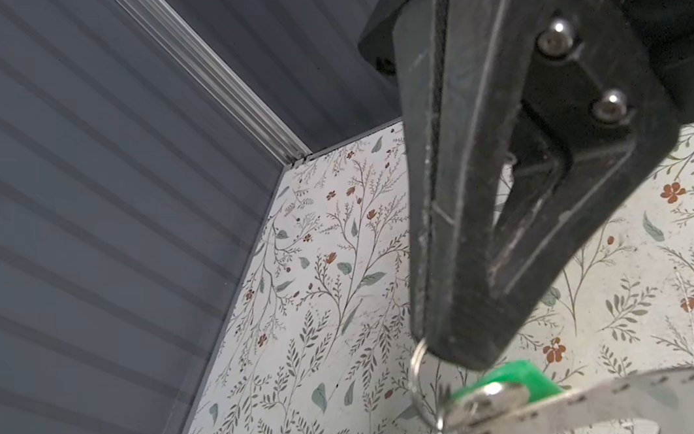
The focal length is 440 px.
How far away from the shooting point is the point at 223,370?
0.602 meters

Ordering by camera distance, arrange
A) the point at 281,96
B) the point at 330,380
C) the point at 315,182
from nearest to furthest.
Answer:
the point at 330,380 < the point at 315,182 < the point at 281,96

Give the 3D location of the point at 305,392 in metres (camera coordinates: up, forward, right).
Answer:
(-0.175, 0.486, -0.039)

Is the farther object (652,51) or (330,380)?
(330,380)

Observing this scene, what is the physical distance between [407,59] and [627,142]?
0.056m

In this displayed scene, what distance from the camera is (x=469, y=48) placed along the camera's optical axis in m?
0.083

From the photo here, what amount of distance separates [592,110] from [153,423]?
63.6cm

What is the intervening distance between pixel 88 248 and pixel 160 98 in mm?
233

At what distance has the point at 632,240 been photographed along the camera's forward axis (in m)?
0.331

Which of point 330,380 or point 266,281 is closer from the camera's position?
point 330,380

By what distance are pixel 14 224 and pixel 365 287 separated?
37.6 cm

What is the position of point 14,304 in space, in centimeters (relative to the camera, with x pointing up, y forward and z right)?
(-8.4, 52.8, -33.2)

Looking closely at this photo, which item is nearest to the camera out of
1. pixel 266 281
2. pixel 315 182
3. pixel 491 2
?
pixel 491 2

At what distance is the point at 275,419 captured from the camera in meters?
0.495

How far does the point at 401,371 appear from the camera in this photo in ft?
1.369

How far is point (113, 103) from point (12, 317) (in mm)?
273

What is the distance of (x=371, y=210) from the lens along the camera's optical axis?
1.937 ft

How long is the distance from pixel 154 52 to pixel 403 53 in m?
0.706

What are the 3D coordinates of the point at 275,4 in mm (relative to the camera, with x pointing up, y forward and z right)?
(285, 669, -96)

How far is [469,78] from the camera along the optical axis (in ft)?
0.268

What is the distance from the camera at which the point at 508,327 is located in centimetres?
8.4

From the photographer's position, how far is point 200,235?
2.318 ft

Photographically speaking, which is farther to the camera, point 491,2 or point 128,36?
point 128,36
